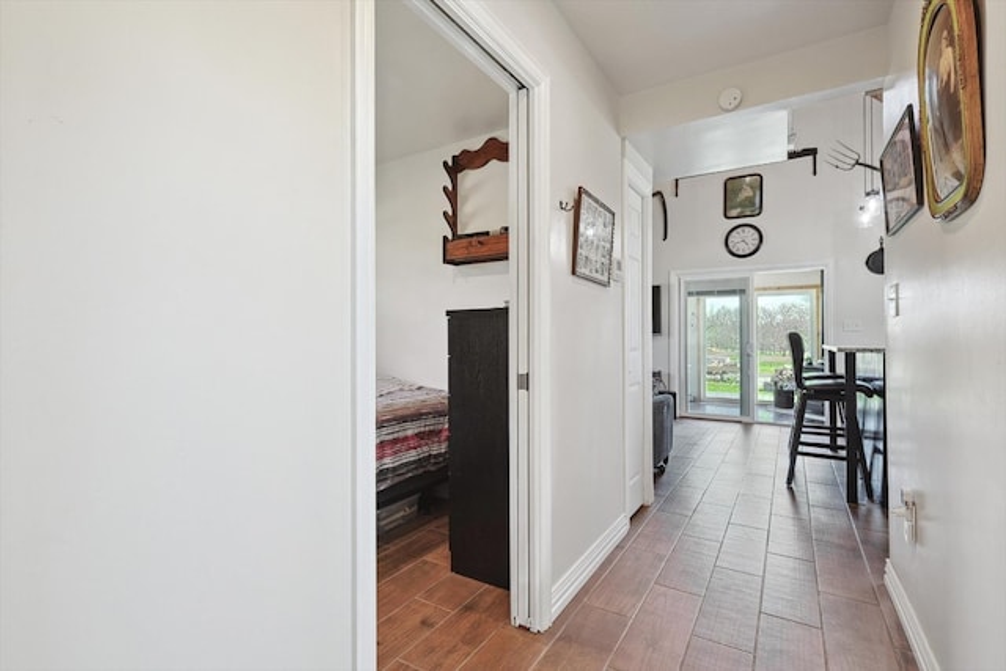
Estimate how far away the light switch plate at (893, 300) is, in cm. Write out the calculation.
Opposite edges: (893, 282), (894, 318)
Physical span ≈ 15.3 cm
Span in the image = sqrt((894 - 893)^2 + (318 - 282)^2) = 36 px
Focal length ≈ 470 px
Depth = focal length * physical span / span in the image = 470 * 15.3 / 36 = 199.8 cm
